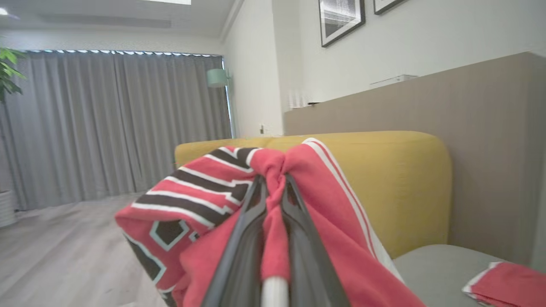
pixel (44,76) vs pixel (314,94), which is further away Pixel (44,76).
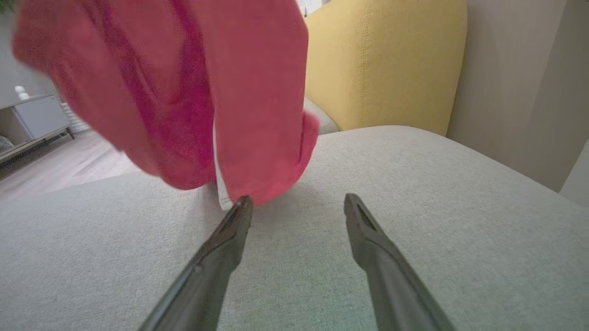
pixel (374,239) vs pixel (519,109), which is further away Pixel (519,109).
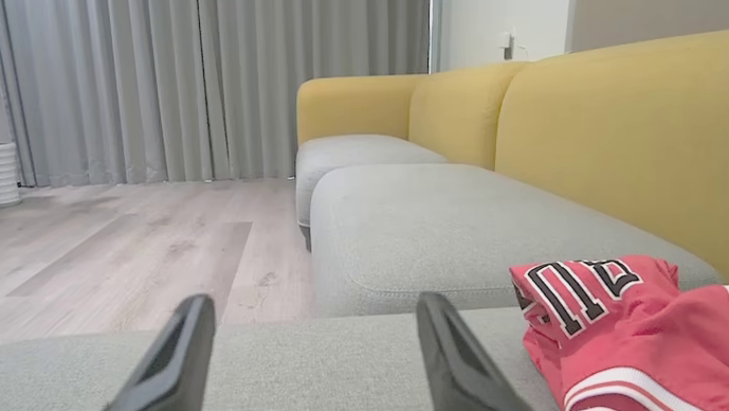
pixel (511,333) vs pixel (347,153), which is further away Pixel (347,153).
